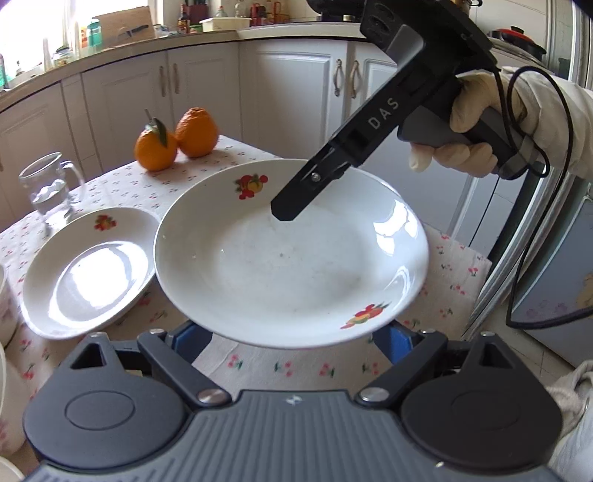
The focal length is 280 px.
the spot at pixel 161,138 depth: 382 millimetres
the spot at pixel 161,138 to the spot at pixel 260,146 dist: 1003 millimetres
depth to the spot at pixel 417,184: 853 millimetres
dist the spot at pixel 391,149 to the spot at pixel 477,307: 575 millimetres
